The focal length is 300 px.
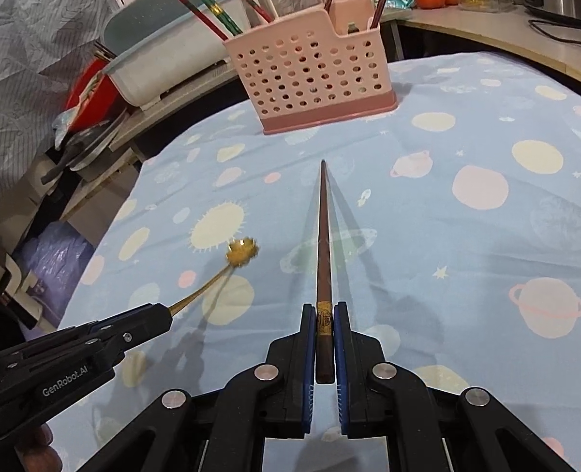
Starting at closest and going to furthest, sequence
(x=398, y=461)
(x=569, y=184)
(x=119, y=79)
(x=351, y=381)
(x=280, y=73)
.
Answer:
(x=398, y=461), (x=351, y=381), (x=569, y=184), (x=280, y=73), (x=119, y=79)

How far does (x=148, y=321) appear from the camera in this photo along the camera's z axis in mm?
163

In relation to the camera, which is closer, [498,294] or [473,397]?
[473,397]

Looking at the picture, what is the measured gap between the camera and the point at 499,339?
0.126 meters

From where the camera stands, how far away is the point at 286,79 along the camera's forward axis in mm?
329

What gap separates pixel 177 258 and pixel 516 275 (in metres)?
0.288

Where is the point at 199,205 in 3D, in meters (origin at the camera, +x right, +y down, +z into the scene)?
(-0.106, -0.035, 0.336)

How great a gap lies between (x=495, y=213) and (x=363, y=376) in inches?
6.81

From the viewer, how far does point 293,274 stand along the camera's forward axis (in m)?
0.216

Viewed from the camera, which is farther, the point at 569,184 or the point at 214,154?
the point at 214,154

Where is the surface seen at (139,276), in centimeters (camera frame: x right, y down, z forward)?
(-16.5, 4.3, 29.4)

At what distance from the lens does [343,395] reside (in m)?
0.070

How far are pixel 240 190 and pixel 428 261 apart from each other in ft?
0.699

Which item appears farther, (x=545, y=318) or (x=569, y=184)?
(x=569, y=184)

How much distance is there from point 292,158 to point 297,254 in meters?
0.142

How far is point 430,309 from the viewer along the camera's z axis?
15.7 cm

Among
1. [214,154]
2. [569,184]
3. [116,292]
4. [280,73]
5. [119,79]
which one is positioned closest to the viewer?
[569,184]

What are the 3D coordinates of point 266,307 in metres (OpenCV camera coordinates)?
(-0.017, 0.050, 0.205)

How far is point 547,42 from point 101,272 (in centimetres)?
78.5

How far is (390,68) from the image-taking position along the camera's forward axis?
0.432 m

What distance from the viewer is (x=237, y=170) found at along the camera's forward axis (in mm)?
355

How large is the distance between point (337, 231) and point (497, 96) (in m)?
0.273

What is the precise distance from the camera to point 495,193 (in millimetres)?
190
